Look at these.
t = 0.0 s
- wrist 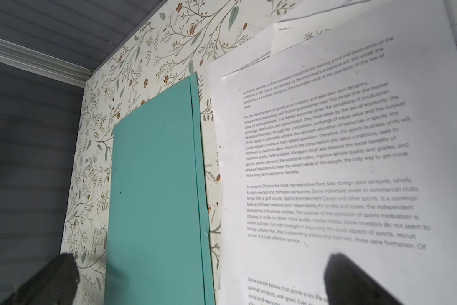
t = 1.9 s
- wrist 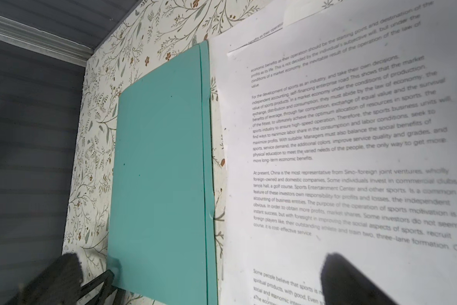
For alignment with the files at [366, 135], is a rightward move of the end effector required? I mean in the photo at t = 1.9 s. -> yes
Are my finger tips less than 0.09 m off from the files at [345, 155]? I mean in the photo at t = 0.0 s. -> no
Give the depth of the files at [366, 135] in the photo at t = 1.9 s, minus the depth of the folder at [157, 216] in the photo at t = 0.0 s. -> -0.201 m
